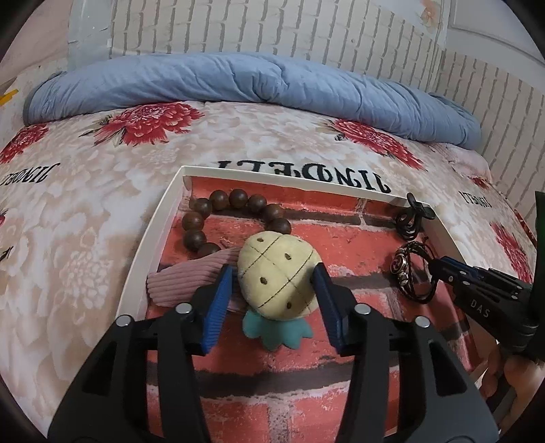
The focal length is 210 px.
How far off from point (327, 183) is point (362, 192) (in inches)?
1.86

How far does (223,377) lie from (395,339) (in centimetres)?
10.1

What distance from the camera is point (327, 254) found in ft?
0.619

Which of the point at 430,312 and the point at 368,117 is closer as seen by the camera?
the point at 430,312

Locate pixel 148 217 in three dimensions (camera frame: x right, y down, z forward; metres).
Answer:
(-0.121, 0.001, 0.180)

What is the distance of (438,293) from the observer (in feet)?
0.561

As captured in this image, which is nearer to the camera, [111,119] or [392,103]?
[111,119]

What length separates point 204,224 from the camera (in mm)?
187

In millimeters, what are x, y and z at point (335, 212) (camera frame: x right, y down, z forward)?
(72, -5, 236)

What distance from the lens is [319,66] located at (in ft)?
1.911

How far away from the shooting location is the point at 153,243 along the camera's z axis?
5.41 inches

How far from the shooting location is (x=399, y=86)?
24.78 inches

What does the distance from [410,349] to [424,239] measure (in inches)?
9.52

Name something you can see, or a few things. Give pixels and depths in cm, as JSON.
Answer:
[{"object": "soft plush pineapple", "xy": [277, 272], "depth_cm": 11.6}, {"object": "matt white card tray", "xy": [142, 259], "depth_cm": 12.1}]

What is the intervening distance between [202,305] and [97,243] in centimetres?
14.4

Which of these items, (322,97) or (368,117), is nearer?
(322,97)

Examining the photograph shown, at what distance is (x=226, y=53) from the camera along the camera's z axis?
50.0cm

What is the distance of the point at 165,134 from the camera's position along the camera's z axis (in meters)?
0.323
